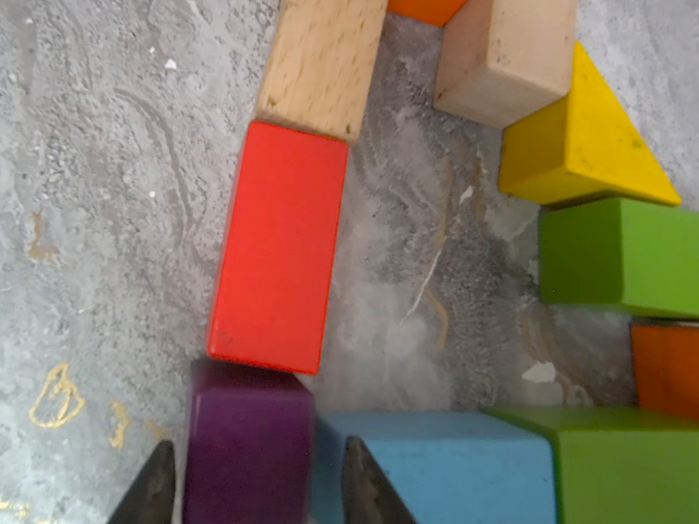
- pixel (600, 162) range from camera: 0.14 m
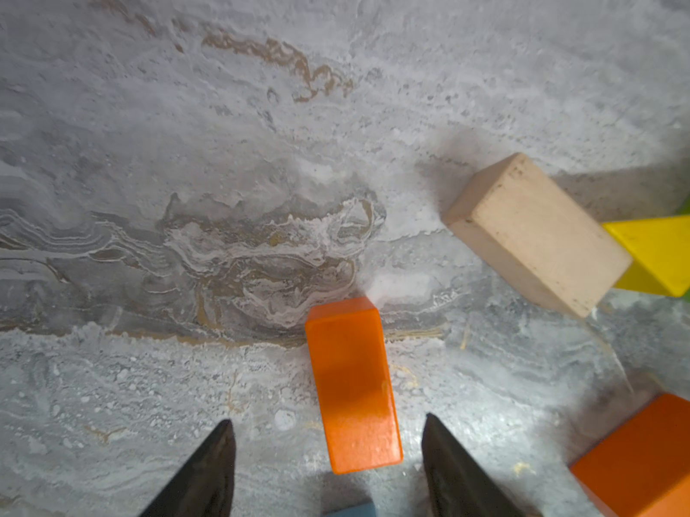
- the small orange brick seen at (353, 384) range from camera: 0.11 m
